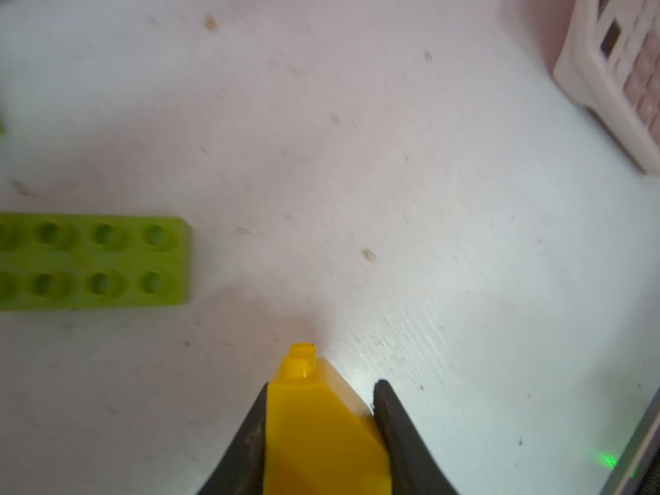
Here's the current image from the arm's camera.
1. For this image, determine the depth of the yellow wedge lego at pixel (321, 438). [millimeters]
Approximately 67 mm.
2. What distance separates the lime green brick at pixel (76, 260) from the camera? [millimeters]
Somewhere near 93 mm.
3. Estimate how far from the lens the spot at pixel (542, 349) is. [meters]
Depth: 0.166 m.
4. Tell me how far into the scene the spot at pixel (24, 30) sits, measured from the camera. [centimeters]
It's about 11.3 cm away.
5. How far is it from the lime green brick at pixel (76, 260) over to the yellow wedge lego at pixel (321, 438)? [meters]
Looks like 0.098 m.
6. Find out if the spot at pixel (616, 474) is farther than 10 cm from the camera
Yes.
